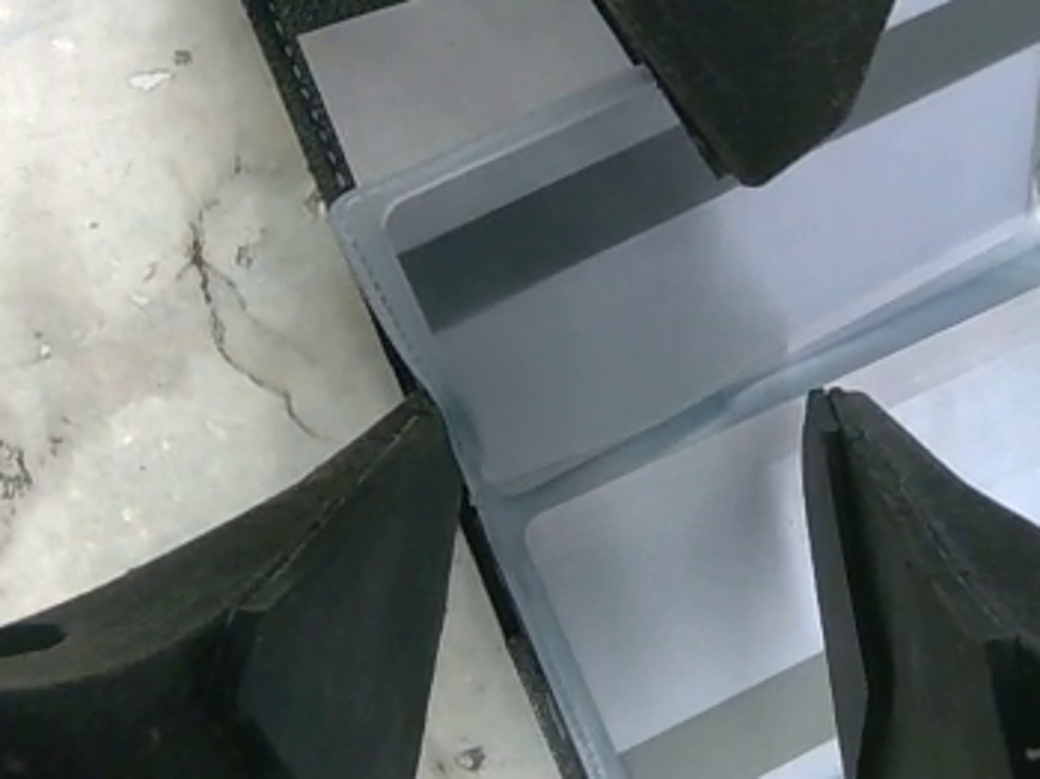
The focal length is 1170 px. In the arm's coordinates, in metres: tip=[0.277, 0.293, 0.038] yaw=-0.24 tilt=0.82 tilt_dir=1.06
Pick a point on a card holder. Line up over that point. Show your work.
Card holder: pixel (616, 319)
Going straight down, the gripper lands at: (634, 411)
Gap right in the picture ≈ -0.003 m
Gap up in the picture ≈ 0.013 m
Picture right, in the arm's axes = (cos(yaw), sin(yaw)) = (cos(-0.24), sin(-0.24)) = (0.971, -0.238)
Picture up, in the arm's axes = (-sin(yaw), cos(yaw)) = (0.238, 0.971)
Move = gap right * picture right + gap up * picture up = -0.003 * (0.971, -0.238) + 0.013 * (0.238, 0.971) = (0.000, 0.013) m
Goal = tip + move = (0.277, 0.293) + (0.000, 0.013) = (0.277, 0.306) m
Length of the move = sqrt(0.000^2 + 0.013^2) = 0.013 m
Lined up to begin with (within 0.02 m)? 0.013 < 0.02, so yes
